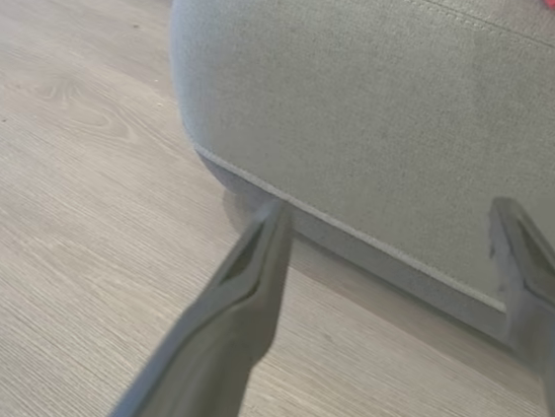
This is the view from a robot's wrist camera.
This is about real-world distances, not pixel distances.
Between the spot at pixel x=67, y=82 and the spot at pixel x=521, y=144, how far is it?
about 726 mm
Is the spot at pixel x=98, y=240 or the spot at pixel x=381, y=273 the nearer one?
the spot at pixel x=381, y=273
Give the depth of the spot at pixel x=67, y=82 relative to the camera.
about 840 mm
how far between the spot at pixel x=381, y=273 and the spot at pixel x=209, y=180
about 290 mm
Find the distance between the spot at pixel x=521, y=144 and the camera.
about 323 mm
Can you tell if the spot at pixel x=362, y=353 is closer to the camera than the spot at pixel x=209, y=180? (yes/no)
yes
